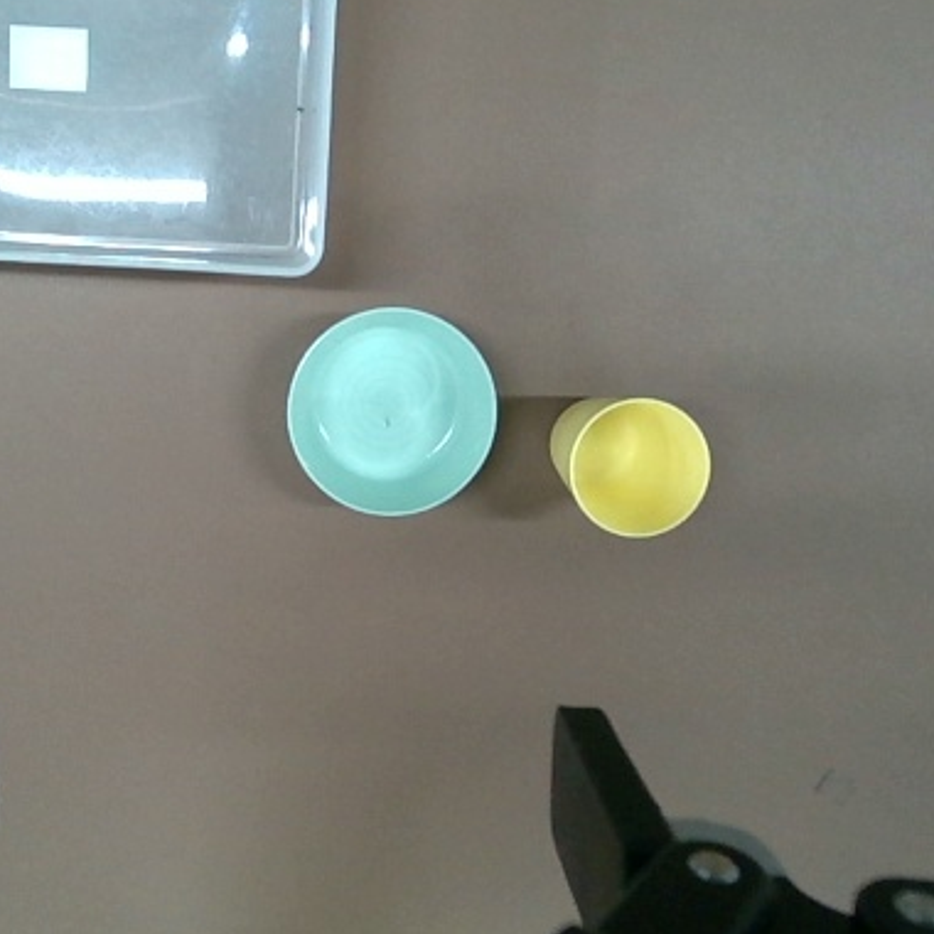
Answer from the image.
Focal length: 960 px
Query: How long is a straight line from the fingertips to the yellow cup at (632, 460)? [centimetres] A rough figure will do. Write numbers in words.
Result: forty-four centimetres
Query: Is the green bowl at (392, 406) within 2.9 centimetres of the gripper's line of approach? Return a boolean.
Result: false
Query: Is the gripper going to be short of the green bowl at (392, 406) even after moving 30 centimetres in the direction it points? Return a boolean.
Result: true
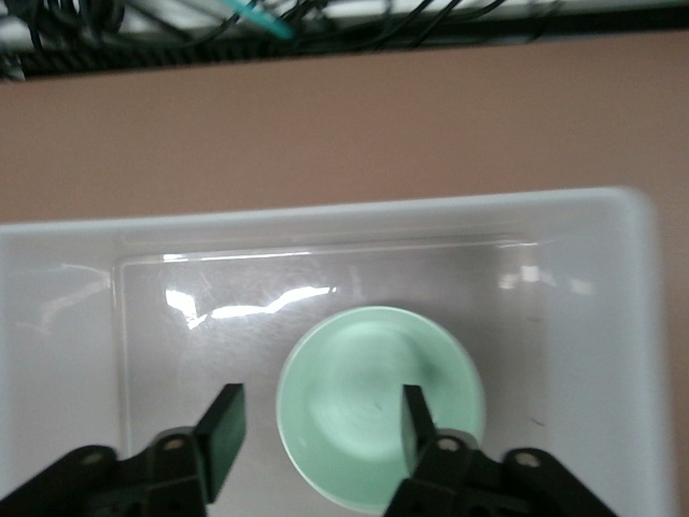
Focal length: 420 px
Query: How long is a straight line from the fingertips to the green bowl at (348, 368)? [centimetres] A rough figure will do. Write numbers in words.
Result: twelve centimetres
